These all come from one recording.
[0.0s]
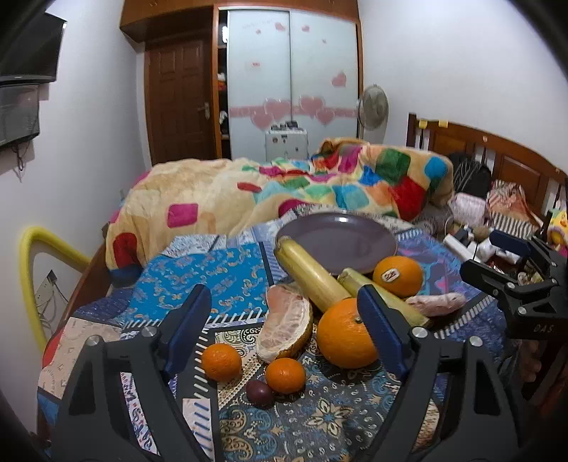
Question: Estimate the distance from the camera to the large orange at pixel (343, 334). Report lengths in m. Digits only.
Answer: 0.155

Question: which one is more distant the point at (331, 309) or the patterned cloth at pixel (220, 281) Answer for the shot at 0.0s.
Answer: patterned cloth at pixel (220, 281)

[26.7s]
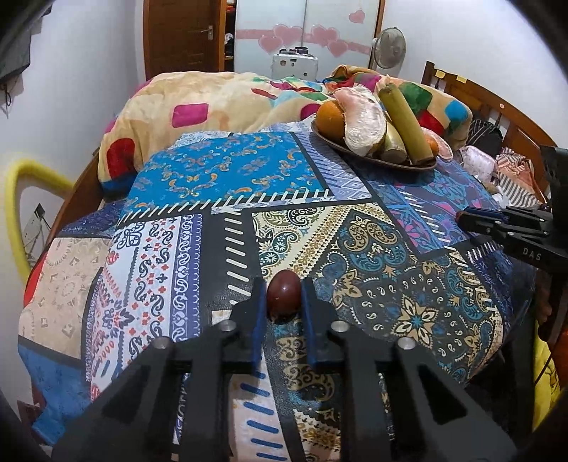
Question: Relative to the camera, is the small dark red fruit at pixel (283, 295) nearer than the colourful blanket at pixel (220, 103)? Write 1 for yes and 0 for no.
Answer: 1

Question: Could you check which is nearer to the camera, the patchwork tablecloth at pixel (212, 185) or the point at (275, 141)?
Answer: patchwork tablecloth at pixel (212, 185)

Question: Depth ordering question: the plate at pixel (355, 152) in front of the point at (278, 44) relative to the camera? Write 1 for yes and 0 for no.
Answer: 1

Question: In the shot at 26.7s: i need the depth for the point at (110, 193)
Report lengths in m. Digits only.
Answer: 0.440

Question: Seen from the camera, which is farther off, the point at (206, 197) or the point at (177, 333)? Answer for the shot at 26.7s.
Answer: point at (206, 197)

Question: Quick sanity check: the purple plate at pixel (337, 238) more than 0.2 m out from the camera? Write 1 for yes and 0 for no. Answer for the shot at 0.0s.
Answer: 1

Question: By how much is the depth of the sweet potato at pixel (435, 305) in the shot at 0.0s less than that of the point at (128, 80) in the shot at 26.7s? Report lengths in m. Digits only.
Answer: 1.243

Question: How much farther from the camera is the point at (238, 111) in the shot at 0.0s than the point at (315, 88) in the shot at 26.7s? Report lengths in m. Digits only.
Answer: 0.927

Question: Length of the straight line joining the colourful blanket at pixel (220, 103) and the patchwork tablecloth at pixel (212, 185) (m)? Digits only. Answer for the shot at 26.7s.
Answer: 0.387

